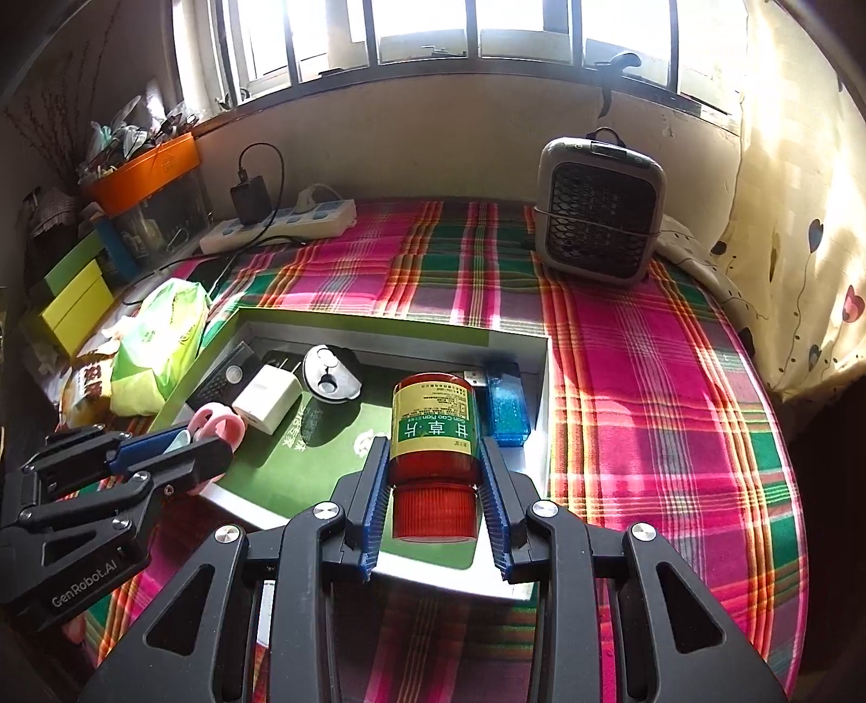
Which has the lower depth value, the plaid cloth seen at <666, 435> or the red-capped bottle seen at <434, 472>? The red-capped bottle is closer.
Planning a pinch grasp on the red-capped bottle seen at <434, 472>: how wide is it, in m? Approximately 0.028 m.
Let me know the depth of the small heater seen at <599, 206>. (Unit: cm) The camera is 23.7 cm from the small heater seen at <599, 206>.
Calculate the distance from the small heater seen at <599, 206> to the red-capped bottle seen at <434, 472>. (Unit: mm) Roughly 262 mm.
